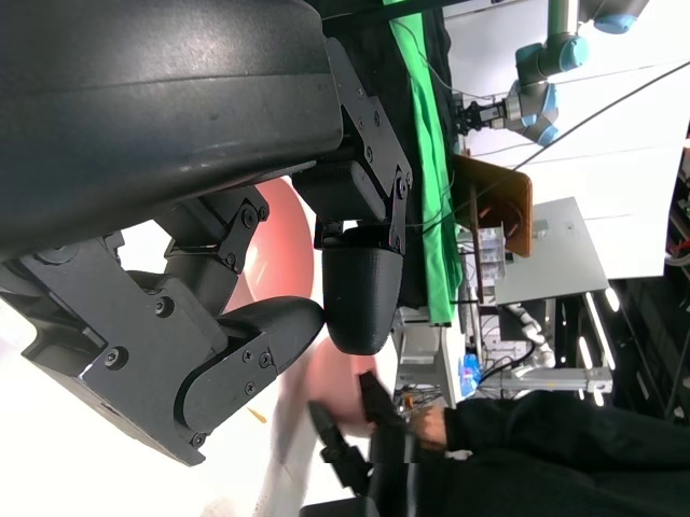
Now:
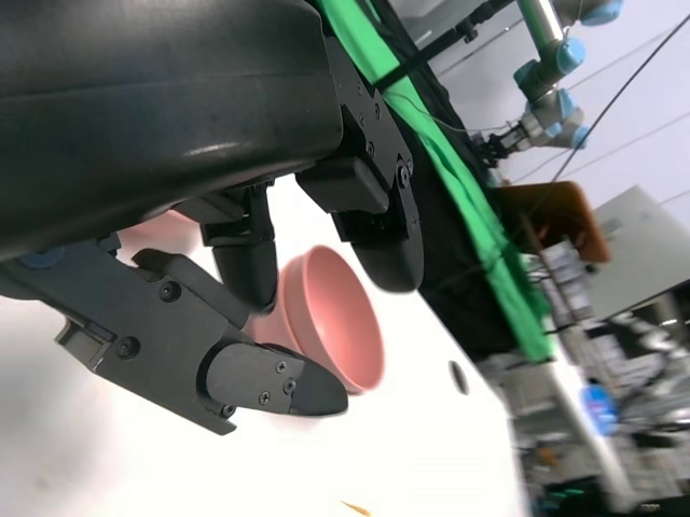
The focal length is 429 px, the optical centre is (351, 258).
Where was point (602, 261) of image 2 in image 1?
[521, 254]
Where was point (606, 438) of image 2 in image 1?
[463, 399]
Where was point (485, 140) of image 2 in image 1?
[465, 105]
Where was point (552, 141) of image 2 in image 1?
[523, 130]
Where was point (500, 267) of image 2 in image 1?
[437, 231]
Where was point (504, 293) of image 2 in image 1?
[431, 256]
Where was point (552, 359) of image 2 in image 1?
[448, 325]
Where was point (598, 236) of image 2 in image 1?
[528, 232]
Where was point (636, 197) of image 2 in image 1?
[569, 207]
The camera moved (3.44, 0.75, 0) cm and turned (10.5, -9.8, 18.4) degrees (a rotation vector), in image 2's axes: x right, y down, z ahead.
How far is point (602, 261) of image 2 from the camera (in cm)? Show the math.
In image 1: (521, 254)
Lens distortion: small
With the camera's turn undone = (521, 254) rotated by (-10.5, 9.8, -18.4) degrees = (615, 264)
Disparity in x = 615 − 602 = 13 px
Pixels from centre = 615 − 351 = 264 px
Depth = (focal length × move right − pixels from centre × move ahead) ÷ disparity = (429 × 3.44 − 264 × 0) ÷ 13 = (1475.76 − 0) ÷ 13 = 1475.76 ÷ 13 = 113.5 cm
